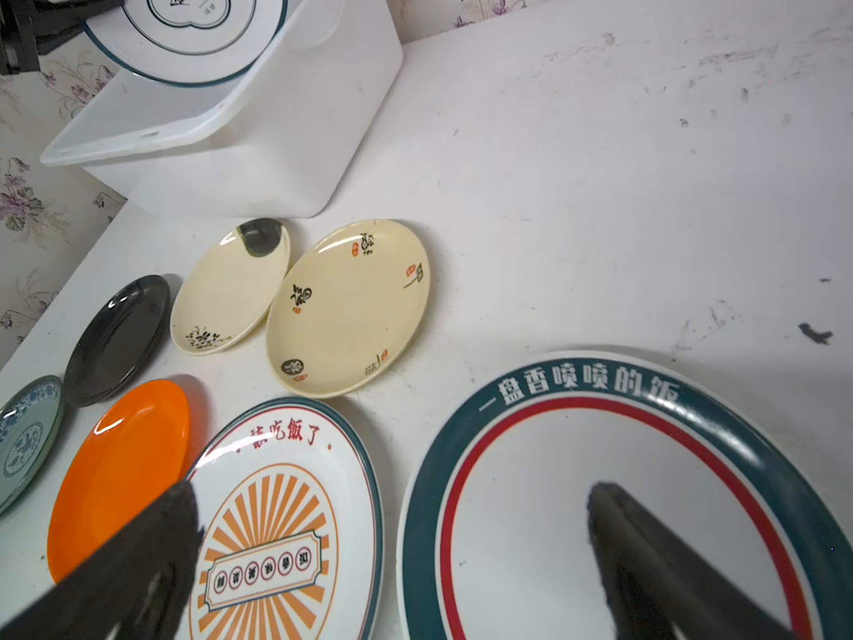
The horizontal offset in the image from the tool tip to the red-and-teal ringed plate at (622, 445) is 4.6 inches right.
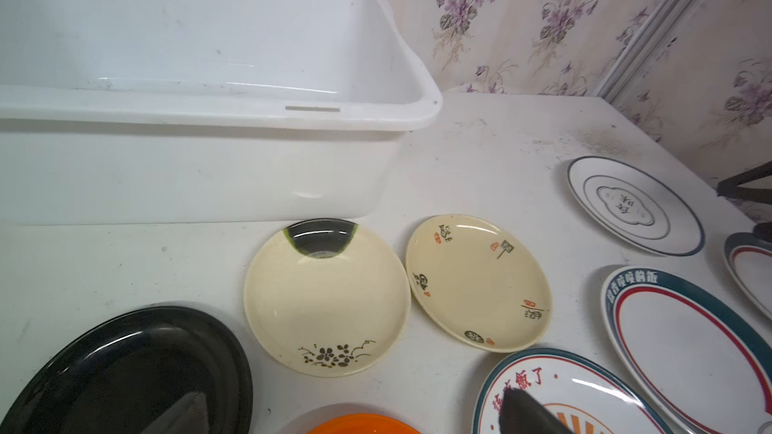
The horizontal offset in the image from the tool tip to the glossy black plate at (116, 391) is 6.6 inches left.
